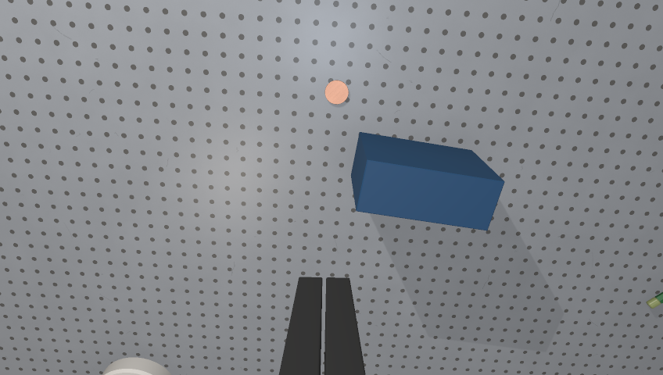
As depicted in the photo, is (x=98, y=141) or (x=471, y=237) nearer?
(x=98, y=141)

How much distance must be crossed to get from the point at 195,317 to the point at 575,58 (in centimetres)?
46.4

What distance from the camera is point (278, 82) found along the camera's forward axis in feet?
1.222

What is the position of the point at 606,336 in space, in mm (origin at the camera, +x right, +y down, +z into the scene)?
(322, 175, 488)

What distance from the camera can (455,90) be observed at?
376 mm

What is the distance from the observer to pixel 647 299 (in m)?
0.468

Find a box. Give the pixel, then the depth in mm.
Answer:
(424,182), 322 mm

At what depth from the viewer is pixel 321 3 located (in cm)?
34.8

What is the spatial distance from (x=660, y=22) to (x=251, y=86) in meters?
0.356

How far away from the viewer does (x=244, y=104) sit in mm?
380

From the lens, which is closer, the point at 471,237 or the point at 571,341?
the point at 471,237

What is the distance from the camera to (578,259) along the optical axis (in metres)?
0.447

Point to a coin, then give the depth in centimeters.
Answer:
(336,92), 37.4 centimeters

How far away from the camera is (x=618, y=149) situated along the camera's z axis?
15.73 inches

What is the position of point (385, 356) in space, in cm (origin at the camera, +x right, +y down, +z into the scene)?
(6.5, 20.2, 49.8)

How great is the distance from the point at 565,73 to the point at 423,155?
0.151 m

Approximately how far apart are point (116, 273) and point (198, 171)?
155 mm

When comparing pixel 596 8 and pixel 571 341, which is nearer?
pixel 596 8

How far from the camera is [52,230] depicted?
0.428m
